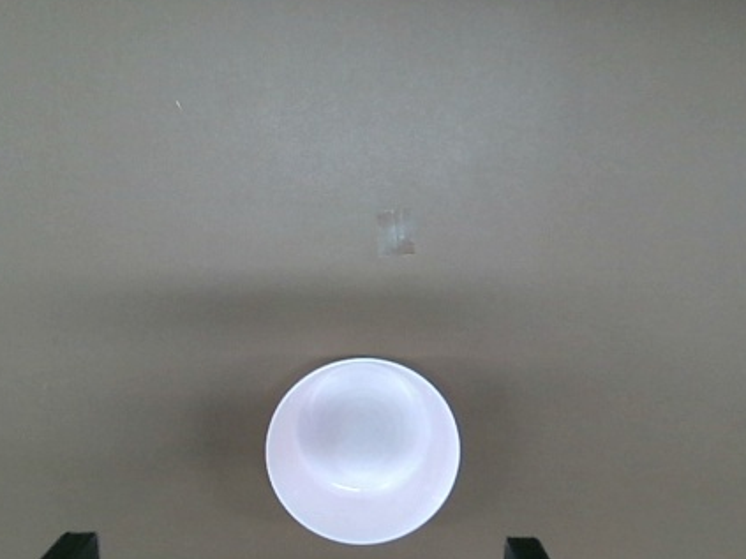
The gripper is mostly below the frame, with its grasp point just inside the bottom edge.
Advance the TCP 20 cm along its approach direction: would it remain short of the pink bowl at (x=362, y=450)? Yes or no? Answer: yes
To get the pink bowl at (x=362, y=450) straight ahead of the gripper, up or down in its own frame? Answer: down
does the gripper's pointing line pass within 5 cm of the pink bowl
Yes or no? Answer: no
